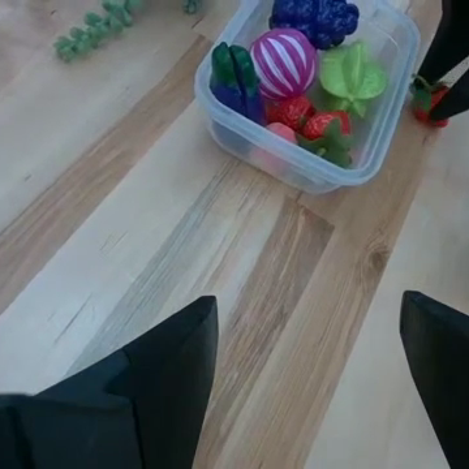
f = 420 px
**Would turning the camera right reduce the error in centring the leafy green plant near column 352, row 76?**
Yes.

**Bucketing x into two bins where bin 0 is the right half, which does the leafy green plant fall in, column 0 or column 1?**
Column 0.

